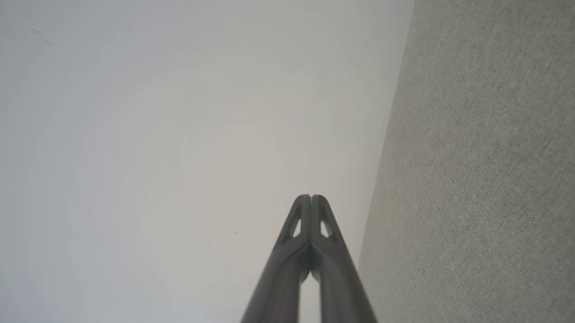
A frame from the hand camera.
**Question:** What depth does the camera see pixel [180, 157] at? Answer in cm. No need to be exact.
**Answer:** 59 centimeters, roughly.

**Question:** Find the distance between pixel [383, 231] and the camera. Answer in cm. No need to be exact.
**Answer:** Roughly 38 centimeters from the viewpoint.

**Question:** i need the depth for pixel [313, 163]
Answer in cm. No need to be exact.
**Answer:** 61 centimeters from the camera.

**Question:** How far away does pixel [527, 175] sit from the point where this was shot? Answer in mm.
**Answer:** I'd say 135 millimeters.

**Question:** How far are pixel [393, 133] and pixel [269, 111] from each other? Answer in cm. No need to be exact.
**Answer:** approx 28 centimeters

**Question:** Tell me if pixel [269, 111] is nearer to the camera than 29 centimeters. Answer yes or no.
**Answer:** No.

